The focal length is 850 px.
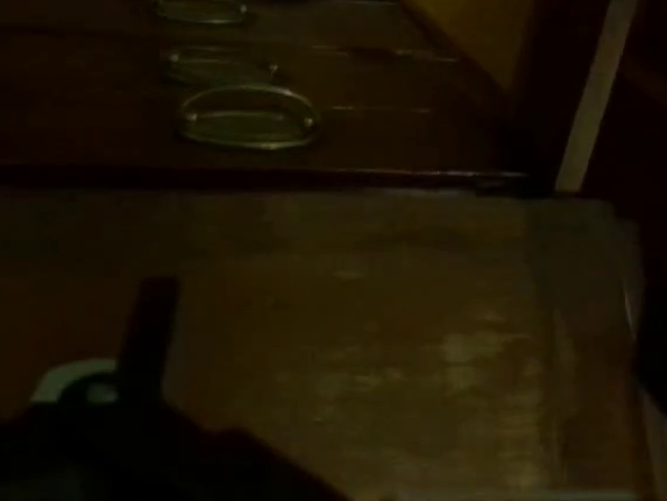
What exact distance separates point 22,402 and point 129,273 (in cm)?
8.8

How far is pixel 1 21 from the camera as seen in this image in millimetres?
713

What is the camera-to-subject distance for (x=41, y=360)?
1.431 ft

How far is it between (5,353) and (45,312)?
0.096 feet

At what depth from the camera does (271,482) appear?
91 millimetres

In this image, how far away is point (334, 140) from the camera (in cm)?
59.5

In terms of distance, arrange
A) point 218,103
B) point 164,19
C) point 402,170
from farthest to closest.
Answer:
1. point 164,19
2. point 218,103
3. point 402,170

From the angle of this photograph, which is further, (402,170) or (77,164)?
(402,170)

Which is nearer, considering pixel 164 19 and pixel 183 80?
pixel 183 80

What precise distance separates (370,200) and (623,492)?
21.9cm

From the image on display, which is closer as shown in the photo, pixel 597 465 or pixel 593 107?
pixel 597 465

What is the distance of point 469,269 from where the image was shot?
53.1 centimetres

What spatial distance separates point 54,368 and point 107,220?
0.087 meters

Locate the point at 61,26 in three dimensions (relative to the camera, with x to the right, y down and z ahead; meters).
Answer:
(-0.241, -0.198, 0.728)

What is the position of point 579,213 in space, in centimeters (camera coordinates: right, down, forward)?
(15.7, -2.4, 56.8)

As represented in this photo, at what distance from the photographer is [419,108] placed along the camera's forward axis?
2.220ft

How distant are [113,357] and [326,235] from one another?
14.3 centimetres

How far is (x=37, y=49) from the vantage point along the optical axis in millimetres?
673

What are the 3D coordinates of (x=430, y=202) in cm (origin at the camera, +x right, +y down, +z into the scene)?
(5.9, -3.0, 53.7)

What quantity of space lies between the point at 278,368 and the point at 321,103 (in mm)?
253

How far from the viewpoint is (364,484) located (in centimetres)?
46.6

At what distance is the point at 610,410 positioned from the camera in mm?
530

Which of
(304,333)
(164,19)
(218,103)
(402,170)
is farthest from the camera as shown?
(164,19)
